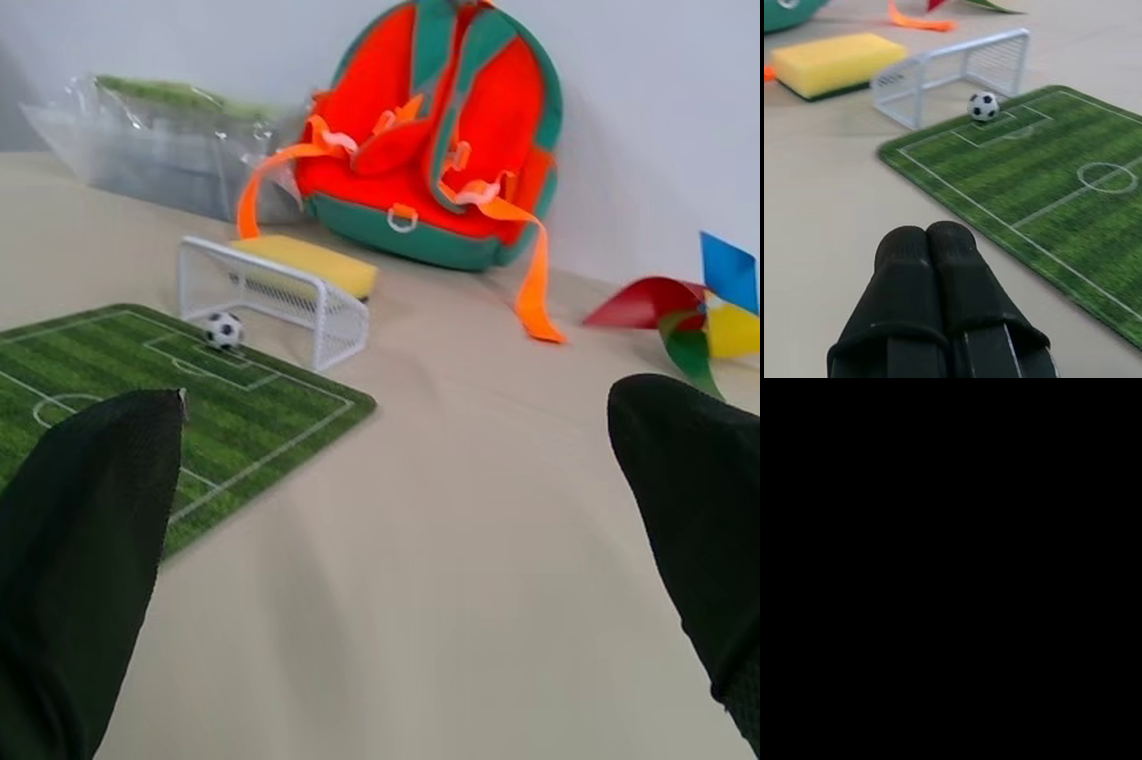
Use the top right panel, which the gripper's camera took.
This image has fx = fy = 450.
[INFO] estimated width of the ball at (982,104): 2.2 cm
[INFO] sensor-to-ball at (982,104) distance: 33.2 cm
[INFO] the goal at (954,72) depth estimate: 40.1 cm
